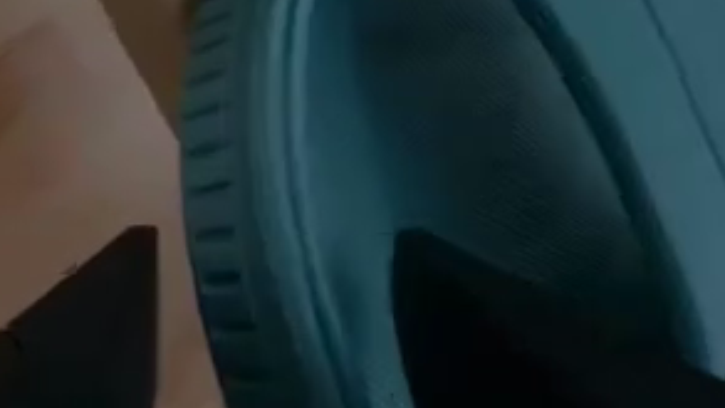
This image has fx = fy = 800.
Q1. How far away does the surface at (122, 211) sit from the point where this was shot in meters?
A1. 0.295 meters

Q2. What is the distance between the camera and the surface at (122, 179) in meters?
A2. 0.297 meters

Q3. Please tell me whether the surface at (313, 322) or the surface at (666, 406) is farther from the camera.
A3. the surface at (313, 322)

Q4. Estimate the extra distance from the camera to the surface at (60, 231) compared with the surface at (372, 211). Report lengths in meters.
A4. 0.155 meters

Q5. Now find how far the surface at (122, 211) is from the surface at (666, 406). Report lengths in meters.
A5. 0.254 meters

